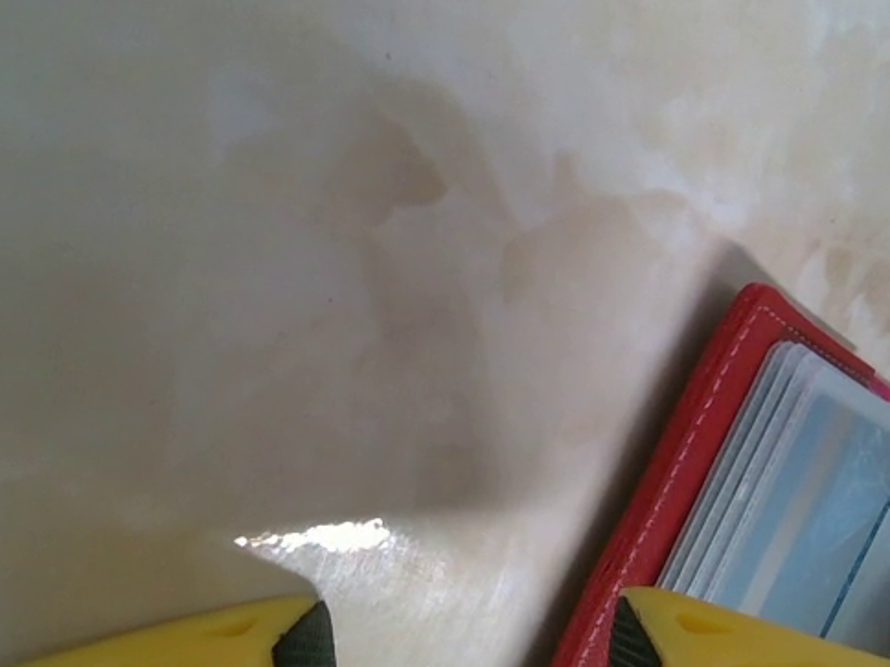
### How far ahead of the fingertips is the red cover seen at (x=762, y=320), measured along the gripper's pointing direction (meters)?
~0.035m.

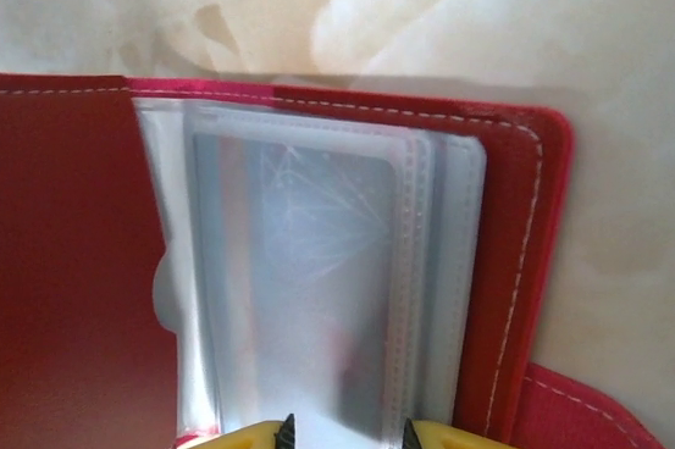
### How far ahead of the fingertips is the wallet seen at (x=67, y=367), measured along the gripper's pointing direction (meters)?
~0.015m.

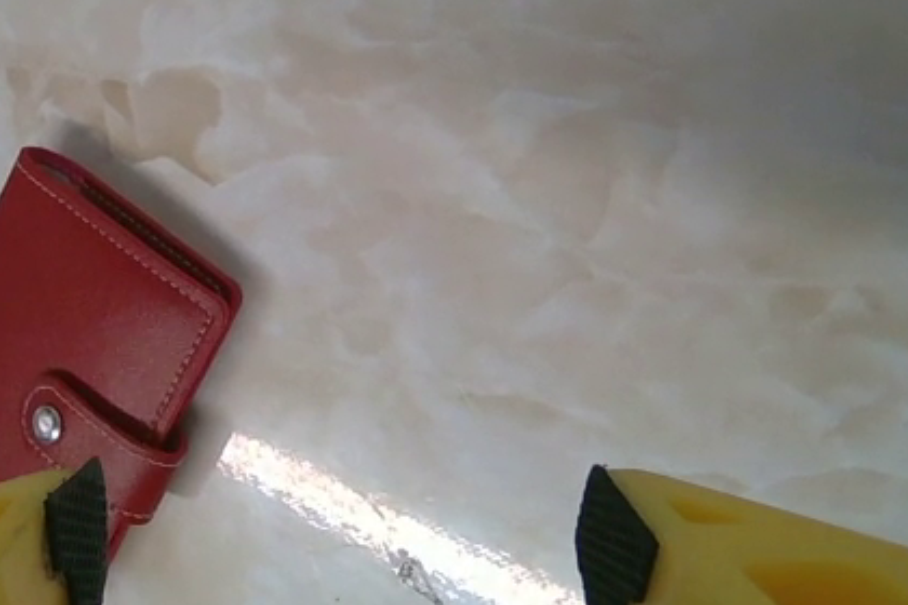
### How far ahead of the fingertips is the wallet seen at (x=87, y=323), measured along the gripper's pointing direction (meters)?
~0.109m.

